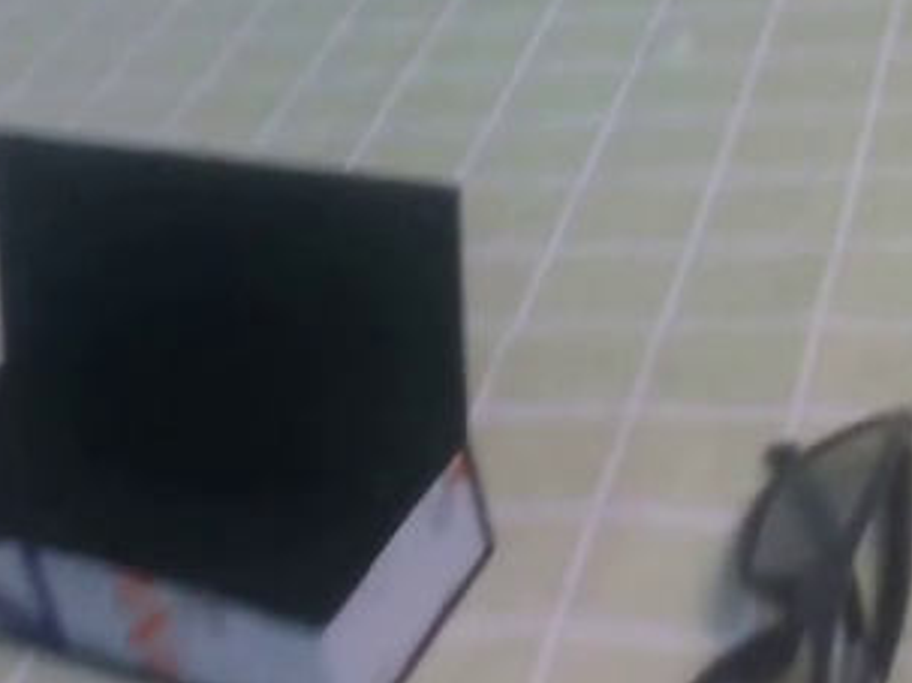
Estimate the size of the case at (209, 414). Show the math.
True size ~ 13.9 cm
Edges: (125, 671), (291, 165)
Size in the image = sqrt((291 - 125)**2 + (671 - 165)**2) = 533 px
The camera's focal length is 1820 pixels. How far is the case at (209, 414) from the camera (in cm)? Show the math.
Depth = focal length * true size / size in the image = 1820 * 13.9 / 533 = 47.5 cm
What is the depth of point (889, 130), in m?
0.638
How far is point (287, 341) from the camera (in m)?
0.485
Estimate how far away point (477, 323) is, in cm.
59.5
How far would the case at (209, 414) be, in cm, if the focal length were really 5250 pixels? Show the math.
Depth = focal length * true size / size in the image = 5250 * 13.9 / 533 = 136.9 cm
